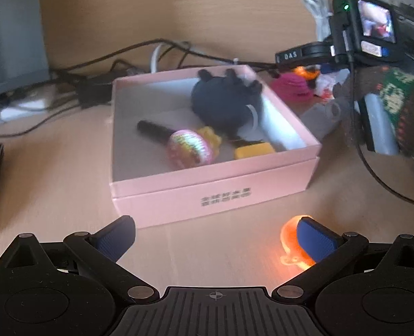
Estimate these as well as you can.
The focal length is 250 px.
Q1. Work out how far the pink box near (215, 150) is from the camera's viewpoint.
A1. ~26.5 cm

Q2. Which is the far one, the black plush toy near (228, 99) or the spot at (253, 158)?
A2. the black plush toy near (228, 99)

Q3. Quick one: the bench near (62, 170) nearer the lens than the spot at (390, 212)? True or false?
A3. false

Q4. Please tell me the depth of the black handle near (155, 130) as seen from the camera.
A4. ~32.2 cm

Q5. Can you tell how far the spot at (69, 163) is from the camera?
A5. ~30.1 cm

